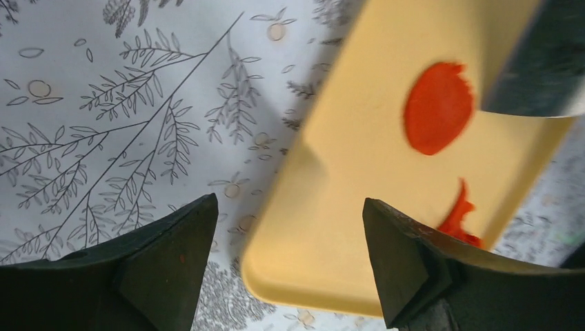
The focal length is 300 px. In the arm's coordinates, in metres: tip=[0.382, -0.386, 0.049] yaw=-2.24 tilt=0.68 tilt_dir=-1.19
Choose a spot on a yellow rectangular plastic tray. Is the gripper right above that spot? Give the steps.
Yellow rectangular plastic tray: pixel (352, 161)
Where the gripper would land: (271, 186)
Offset right in the image: about 0.054 m
Offset up in the image: about 0.011 m
Image right, in the arm's axes = (cos(yaw), sin(yaw)) = (cos(-2.24), sin(-2.24)) = (-0.620, -0.784)
Image up, in the arm's axes = (-sin(yaw), cos(yaw)) = (0.784, -0.620)
Move = offset right * image right + offset up * image up = 0.054 * (-0.620, -0.784) + 0.011 * (0.784, -0.620) = (-0.025, -0.049) m
Goal = tip + move = (0.382, -0.386) + (-0.025, -0.049) = (0.357, -0.435) m
Length of the move = sqrt((-0.025)^2 + (-0.049)^2) = 0.055 m
Lined up (within 0.02 m)? 0.055 >= 0.02, so no
